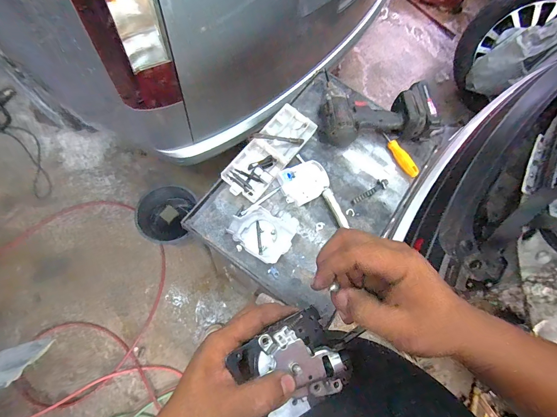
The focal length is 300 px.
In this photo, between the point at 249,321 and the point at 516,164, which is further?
the point at 516,164

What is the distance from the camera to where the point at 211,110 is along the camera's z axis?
1122mm

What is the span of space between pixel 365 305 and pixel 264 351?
0.333 feet

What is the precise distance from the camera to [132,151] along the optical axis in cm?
154.5

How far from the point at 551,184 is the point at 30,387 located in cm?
192.0

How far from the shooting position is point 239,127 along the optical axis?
1.185 meters

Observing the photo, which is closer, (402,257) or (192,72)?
(402,257)

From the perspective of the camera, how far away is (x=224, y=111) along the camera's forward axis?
1.142m

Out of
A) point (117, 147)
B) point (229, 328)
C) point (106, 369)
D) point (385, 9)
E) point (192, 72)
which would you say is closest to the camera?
point (229, 328)

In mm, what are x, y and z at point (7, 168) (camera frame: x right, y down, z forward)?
(-1365, -199, 1474)

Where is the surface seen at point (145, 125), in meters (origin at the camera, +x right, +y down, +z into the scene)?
(-0.462, -0.288, 1.025)

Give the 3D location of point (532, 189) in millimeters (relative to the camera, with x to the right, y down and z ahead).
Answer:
(745, -56, 876)

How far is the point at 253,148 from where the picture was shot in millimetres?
604

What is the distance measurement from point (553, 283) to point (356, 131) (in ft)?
2.091

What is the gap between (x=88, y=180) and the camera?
57.13 inches

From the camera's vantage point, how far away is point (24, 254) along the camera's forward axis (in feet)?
4.272

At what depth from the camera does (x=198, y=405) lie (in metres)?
0.231

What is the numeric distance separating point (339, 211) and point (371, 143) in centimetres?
18.7

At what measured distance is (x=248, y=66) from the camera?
1063 mm

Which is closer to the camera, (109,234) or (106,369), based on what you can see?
(106,369)

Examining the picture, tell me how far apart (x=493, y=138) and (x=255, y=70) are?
89.3cm

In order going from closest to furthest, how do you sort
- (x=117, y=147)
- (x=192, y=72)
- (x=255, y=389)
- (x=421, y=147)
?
1. (x=255, y=389)
2. (x=421, y=147)
3. (x=192, y=72)
4. (x=117, y=147)

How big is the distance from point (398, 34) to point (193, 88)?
1540 millimetres
